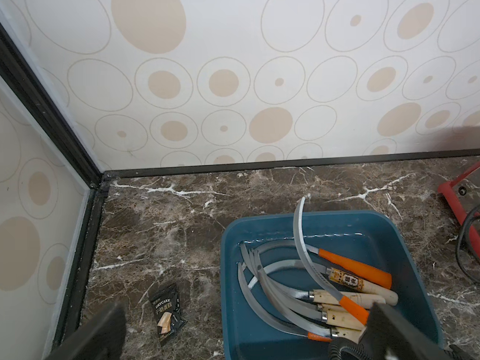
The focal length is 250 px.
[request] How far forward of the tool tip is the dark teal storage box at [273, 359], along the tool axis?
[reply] About 6.9 inches, forward only.
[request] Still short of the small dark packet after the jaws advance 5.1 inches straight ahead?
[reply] Yes
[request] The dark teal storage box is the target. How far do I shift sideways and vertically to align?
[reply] Translate 1.7 inches right and 13.9 inches down.
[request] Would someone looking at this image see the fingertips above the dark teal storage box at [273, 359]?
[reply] Yes.
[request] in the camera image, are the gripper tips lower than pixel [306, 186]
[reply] Yes.
